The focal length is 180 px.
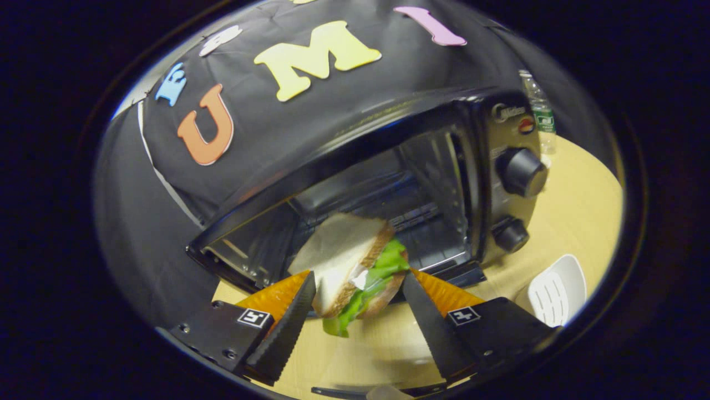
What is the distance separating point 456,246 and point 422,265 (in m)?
0.044

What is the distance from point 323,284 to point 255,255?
11.5 cm

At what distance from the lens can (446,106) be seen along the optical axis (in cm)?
6.8

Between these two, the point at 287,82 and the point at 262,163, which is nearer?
the point at 287,82

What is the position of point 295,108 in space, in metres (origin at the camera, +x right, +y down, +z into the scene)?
(-0.185, -0.331, 0.453)

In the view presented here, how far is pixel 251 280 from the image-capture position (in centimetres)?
16.3

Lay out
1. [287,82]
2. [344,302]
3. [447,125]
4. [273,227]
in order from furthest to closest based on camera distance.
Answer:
[287,82]
[273,227]
[344,302]
[447,125]

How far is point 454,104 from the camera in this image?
6.7 centimetres

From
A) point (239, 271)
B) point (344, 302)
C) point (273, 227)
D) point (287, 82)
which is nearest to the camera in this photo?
point (344, 302)

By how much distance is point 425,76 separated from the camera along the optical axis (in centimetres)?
40.4

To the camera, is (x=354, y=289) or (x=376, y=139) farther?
(x=354, y=289)

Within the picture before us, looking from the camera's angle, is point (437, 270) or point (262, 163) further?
point (262, 163)

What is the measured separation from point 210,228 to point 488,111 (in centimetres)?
21.7

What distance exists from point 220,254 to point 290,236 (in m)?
0.142

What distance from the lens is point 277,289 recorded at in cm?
10.0

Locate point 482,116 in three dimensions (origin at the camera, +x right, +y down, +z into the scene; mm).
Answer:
(65, -51, 64)

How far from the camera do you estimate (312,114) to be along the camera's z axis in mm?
469

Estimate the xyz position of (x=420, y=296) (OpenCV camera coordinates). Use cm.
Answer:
(4.2, 6.9, 9.7)

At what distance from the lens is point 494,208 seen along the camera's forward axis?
0.332 ft

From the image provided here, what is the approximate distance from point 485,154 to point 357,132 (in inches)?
2.91

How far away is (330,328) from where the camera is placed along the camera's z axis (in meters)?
0.112

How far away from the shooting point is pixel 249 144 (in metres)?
0.506

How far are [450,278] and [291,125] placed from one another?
1.897ft
